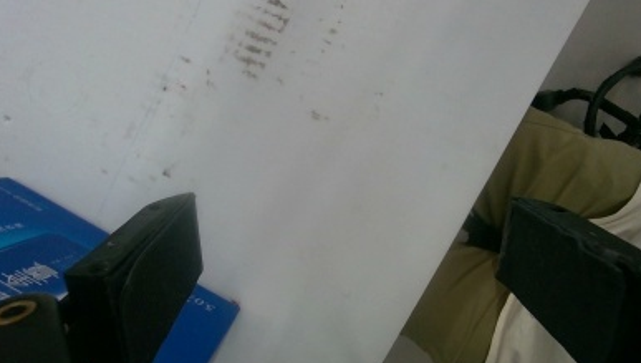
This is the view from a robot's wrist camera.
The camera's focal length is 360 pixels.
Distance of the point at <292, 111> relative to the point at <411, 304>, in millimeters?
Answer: Looks like 206 millimeters.
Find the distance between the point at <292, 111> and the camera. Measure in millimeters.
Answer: 322 millimeters.
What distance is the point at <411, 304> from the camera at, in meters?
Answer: About 0.329 meters from the camera.
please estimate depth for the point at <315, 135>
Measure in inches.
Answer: Approximately 12.7 inches.
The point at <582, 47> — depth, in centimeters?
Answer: Roughly 95.1 centimeters from the viewpoint.
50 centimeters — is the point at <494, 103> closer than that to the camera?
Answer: Yes
